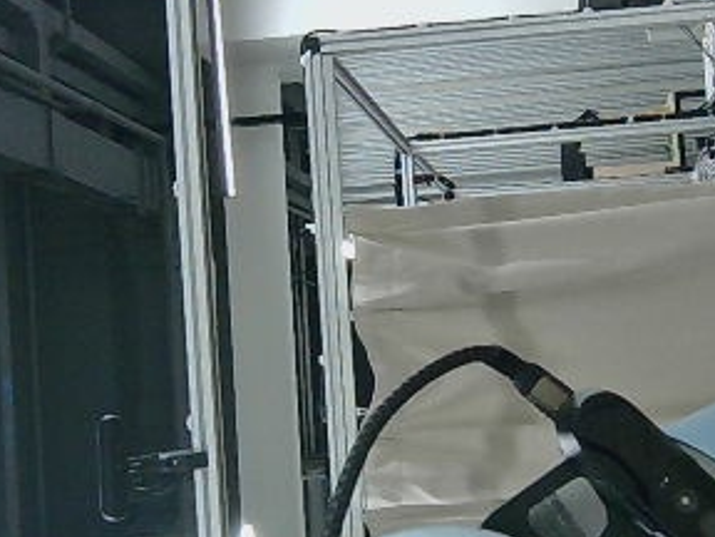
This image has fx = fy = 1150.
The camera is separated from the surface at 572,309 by 1.92 metres.
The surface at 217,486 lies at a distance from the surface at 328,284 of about 0.65 metres.
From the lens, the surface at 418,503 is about 1.97 metres away.
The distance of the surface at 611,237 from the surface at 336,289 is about 0.49 metres.
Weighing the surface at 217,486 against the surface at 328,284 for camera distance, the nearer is the surface at 217,486.
